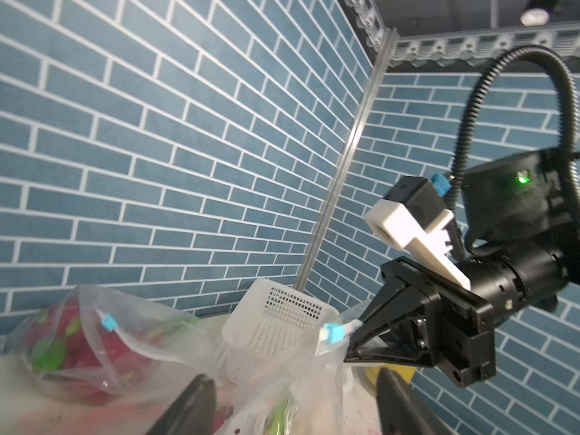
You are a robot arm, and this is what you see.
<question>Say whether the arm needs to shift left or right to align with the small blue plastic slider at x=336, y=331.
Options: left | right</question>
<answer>right</answer>
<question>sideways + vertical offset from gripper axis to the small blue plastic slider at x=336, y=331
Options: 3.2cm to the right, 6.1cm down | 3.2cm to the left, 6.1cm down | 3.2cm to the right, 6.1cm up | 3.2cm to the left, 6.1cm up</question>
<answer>3.2cm to the right, 6.1cm down</answer>
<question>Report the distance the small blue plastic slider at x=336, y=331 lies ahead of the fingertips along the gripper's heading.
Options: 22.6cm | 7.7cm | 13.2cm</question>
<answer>7.7cm</answer>
